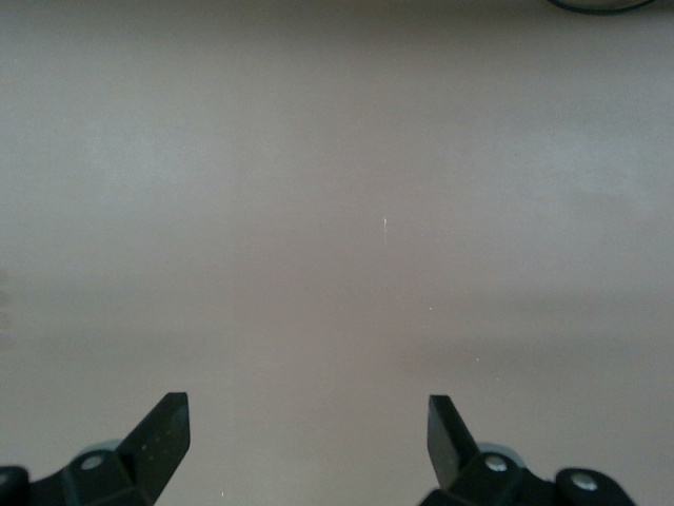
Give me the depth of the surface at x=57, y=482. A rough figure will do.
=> 10 centimeters
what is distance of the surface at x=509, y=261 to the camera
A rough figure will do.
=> 56 centimeters
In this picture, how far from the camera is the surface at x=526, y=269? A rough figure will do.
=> 56 centimeters
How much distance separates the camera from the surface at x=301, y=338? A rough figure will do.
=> 58 centimeters
